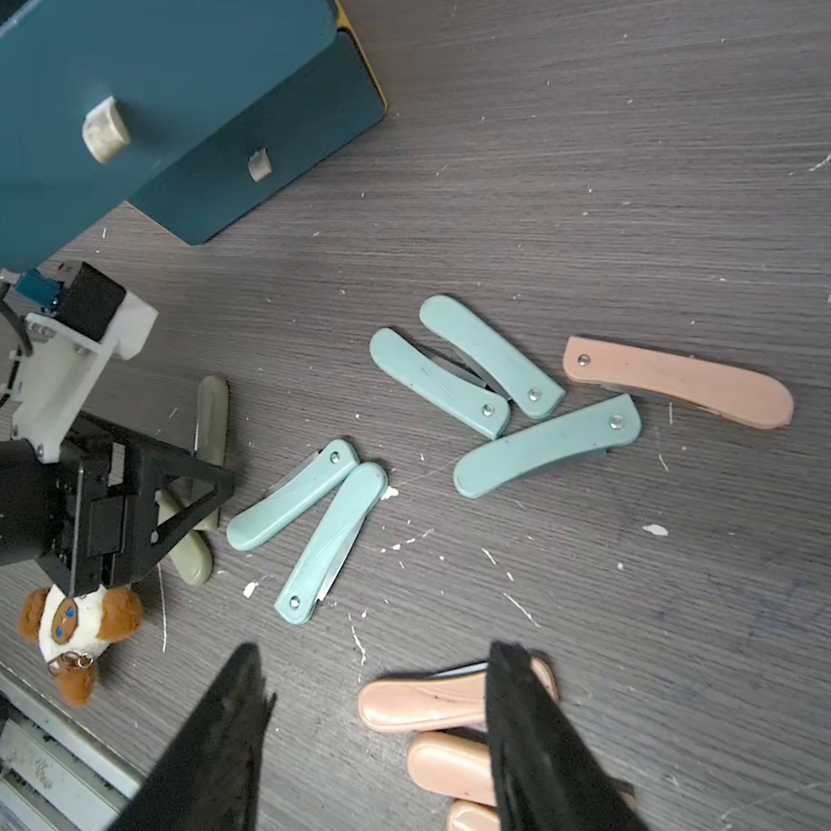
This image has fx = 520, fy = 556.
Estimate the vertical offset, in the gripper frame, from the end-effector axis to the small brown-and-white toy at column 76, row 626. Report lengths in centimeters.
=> 19.3 cm down.
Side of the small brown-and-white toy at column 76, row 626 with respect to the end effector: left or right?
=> Left.
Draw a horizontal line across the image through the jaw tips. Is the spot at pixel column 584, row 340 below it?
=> No.
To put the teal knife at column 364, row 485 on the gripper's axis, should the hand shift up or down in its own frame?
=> Down.
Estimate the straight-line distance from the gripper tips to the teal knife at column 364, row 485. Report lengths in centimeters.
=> 20.7 cm.
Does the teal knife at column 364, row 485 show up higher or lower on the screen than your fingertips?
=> Higher.
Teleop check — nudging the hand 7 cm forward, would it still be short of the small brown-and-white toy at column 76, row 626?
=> Yes.
